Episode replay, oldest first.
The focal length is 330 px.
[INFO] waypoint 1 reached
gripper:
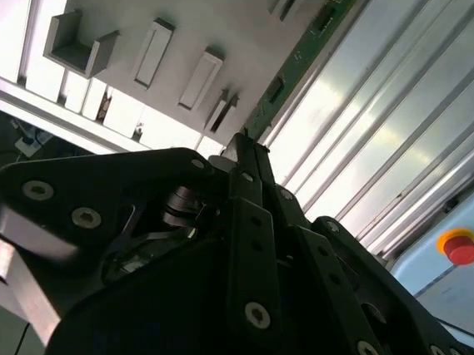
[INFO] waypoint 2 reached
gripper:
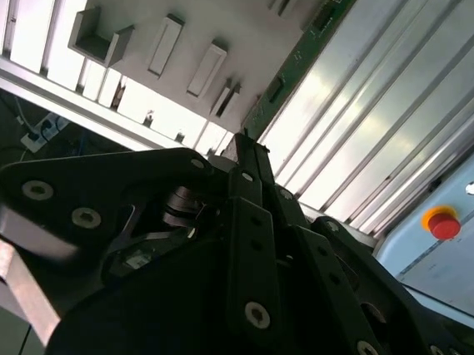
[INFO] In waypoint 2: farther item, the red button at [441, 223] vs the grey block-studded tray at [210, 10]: the red button
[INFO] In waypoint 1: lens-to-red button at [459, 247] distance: 32.9 cm
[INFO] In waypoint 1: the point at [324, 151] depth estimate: 33.7 cm
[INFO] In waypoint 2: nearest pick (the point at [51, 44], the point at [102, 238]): the point at [102, 238]
